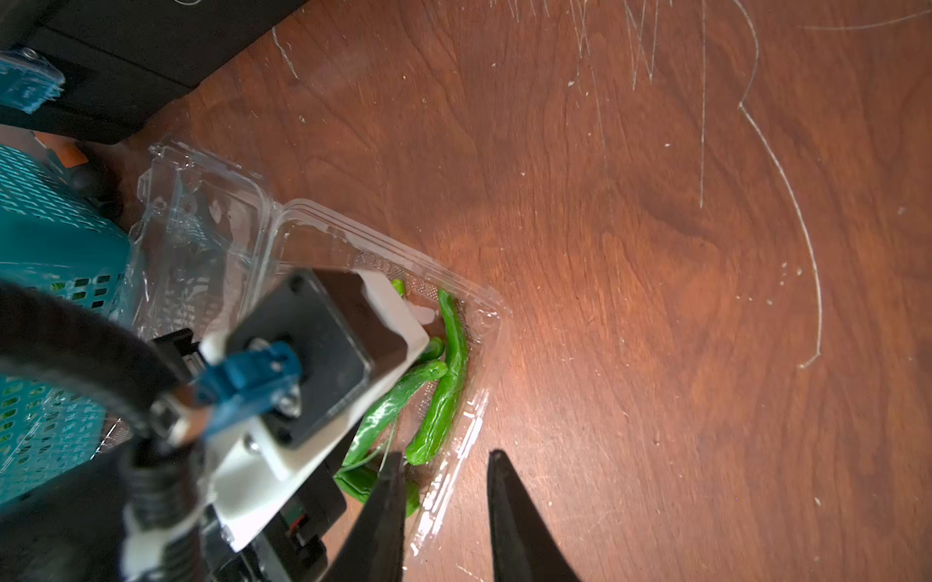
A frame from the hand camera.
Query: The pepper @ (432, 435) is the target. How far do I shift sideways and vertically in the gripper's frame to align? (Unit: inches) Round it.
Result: 1 in to the left and 3 in down.
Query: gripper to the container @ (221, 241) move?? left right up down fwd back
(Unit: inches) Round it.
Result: 7 in to the left, 0 in up and 7 in forward.
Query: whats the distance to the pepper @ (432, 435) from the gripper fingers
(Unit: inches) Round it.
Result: 4 in.
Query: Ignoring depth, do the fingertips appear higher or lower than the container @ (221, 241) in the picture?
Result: Lower.
